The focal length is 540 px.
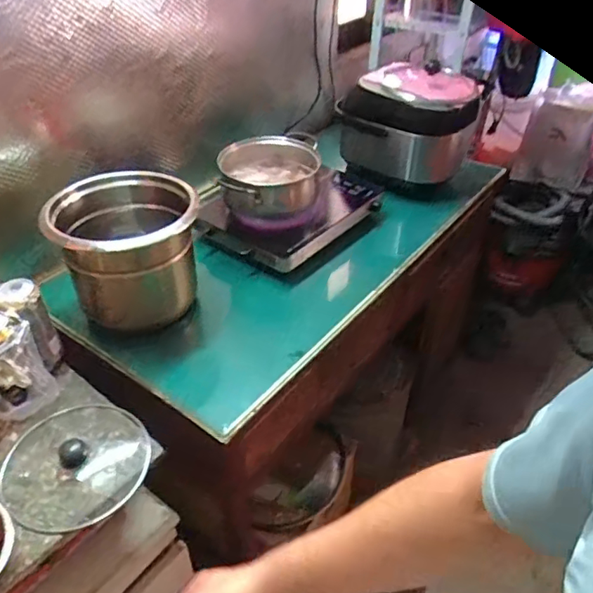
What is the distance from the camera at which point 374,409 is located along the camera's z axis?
1.593m

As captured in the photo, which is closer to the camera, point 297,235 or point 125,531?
point 125,531

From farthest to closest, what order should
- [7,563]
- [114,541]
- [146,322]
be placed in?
1. [146,322]
2. [114,541]
3. [7,563]

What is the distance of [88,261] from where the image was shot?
0.931m

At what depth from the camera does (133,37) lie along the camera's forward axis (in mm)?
1226

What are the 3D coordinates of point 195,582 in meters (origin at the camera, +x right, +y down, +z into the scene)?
(-0.106, 0.302, 0.573)

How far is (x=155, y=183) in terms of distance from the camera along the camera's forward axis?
3.665 ft

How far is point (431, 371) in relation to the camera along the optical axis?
5.723 ft

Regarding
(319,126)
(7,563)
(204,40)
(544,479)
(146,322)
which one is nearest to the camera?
(544,479)

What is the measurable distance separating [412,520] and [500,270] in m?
2.284

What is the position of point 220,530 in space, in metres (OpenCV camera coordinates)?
(-0.185, 0.574, 1.331)

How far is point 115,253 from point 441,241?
0.866 meters

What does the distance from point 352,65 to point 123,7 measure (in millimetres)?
1170

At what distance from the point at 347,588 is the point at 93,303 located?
741 millimetres

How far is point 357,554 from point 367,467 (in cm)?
136.0

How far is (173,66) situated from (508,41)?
4.143ft

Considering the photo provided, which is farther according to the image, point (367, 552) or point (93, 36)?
point (93, 36)

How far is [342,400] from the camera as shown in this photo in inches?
57.67

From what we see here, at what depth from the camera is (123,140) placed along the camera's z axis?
1.518 metres

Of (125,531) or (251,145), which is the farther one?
(251,145)

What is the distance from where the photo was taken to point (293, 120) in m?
2.237

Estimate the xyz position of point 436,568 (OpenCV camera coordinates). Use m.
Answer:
(0.124, 0.242, 0.482)

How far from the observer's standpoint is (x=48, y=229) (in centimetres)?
92.0
